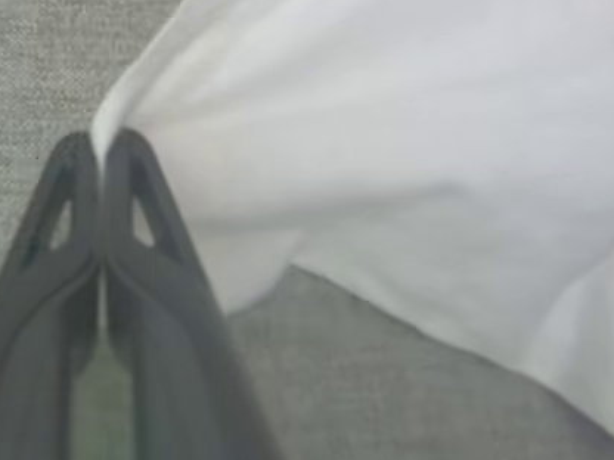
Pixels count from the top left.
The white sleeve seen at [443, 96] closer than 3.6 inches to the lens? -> no
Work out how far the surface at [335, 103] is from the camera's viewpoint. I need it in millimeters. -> 142 millimeters
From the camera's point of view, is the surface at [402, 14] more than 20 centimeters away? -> no
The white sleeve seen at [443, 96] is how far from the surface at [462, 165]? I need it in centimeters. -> 1.4 centimeters
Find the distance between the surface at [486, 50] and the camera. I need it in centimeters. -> 15.1 centimeters
